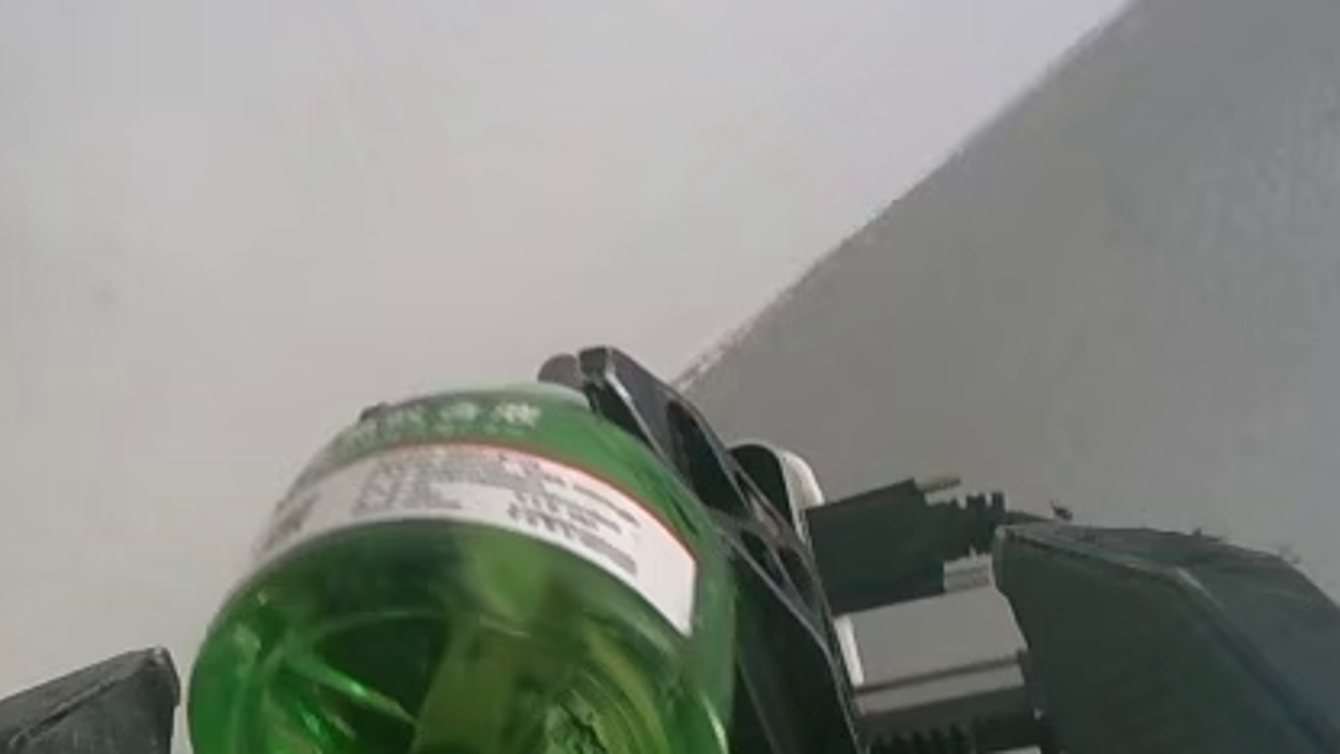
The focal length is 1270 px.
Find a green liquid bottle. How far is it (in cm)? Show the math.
Pixel: (462, 687)
Edge pixels: (198, 657), (729, 675)
Span in pixels = √((729 − 198)² + (675 − 657)²) = 531 px
Real span ≈ 4.2 cm
Distance from the camera = focal length × real span ÷ span in pixels = 1270 × 4.2 ÷ 531 = 10.0 cm
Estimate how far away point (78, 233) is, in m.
0.343
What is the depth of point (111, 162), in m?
0.333
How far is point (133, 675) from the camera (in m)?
0.108
